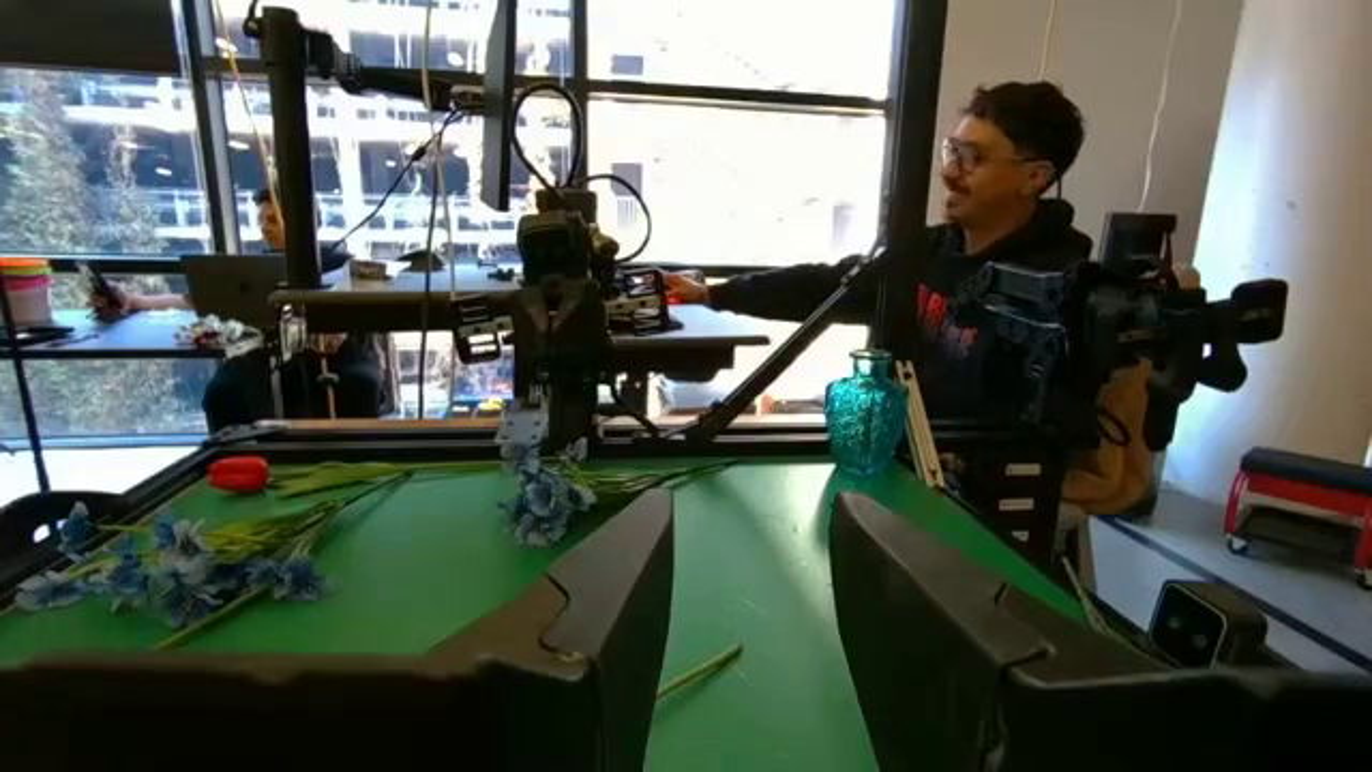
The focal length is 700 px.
Q1. Estimate depth: the teal vase at (x=865, y=397).
A1. 0.745 m.

Q2. Grasp planning: width of the teal vase at (x=865, y=397)?
A2. 0.086 m.

Q3. Estimate the physical length of the teal vase at (x=865, y=397) from the picture.
A3. 0.138 m.

